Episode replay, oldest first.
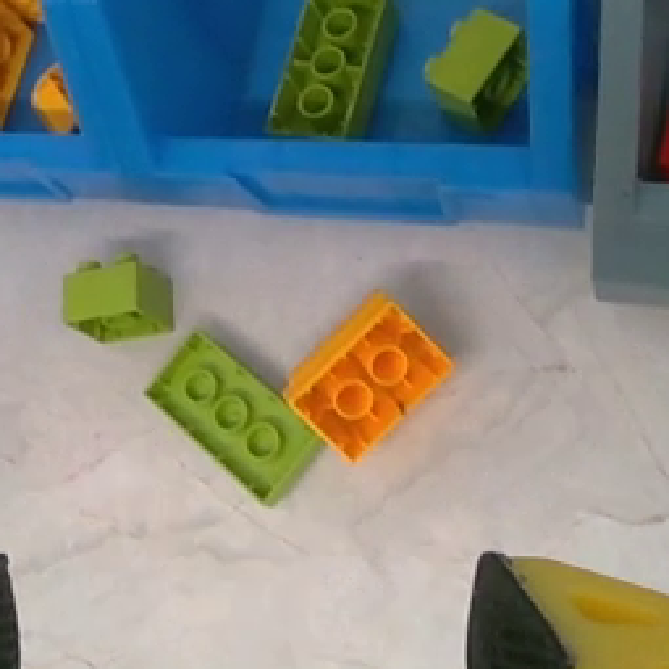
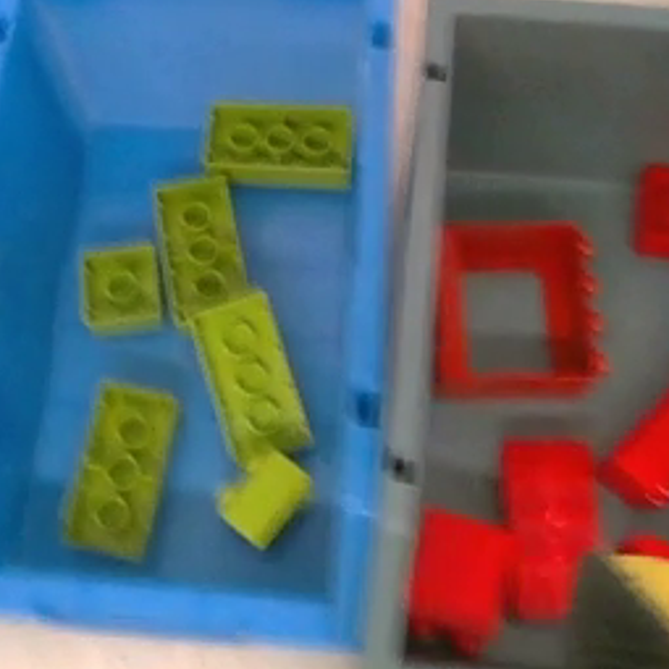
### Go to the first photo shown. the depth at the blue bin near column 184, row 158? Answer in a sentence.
The blue bin near column 184, row 158 sits 0.36 meters from the camera.

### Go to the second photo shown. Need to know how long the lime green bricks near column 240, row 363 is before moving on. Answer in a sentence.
The longest side of the lime green bricks near column 240, row 363 is approximately 0.06 meters.

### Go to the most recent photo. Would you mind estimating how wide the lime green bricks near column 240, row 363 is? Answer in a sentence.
The width of the lime green bricks near column 240, row 363 is 0.03 meters.

